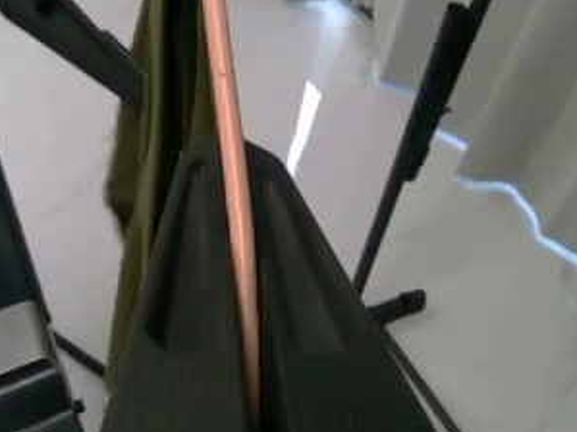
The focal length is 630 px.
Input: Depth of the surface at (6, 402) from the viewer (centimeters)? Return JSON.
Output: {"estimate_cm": 40.3}
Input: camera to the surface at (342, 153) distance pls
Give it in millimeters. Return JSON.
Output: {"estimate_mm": 1691}
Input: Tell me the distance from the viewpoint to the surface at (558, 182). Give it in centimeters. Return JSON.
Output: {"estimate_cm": 152.9}
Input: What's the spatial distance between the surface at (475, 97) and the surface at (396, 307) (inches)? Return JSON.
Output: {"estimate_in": 24.4}
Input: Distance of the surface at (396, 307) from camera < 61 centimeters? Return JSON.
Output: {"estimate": false}
